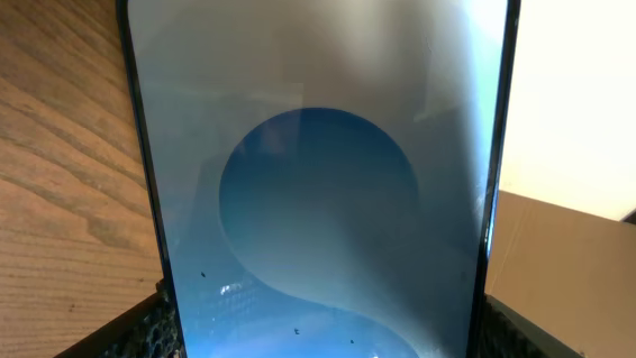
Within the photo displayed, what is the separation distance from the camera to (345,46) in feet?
0.224

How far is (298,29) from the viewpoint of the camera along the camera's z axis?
6.8 cm

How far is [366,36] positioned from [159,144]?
4.7cm

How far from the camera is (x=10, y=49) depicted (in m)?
0.143

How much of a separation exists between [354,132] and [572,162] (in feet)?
2.339

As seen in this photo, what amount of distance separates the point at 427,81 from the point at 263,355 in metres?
0.072

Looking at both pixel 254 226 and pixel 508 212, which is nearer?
pixel 254 226

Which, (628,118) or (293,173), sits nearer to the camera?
(293,173)

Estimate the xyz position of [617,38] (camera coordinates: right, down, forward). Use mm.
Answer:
(303, -142, 361)

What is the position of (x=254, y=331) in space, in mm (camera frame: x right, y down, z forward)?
(-15, 36, 86)

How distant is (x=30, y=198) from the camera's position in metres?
0.163

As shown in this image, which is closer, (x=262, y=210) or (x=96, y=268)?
(x=262, y=210)

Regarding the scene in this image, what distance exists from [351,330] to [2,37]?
16.5 centimetres

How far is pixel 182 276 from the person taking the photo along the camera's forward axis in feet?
0.273

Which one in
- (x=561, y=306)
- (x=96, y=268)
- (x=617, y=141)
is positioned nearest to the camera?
(x=96, y=268)

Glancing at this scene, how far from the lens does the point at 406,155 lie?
0.073m

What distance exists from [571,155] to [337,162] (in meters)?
0.686

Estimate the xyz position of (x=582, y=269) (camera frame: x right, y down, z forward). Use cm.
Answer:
(57.2, 19.7, 76.3)

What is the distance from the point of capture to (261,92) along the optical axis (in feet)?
0.235

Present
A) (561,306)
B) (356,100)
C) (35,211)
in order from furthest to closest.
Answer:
(561,306), (35,211), (356,100)

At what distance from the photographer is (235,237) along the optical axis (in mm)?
80

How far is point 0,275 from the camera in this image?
6.38 inches

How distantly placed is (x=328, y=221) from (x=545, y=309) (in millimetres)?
893
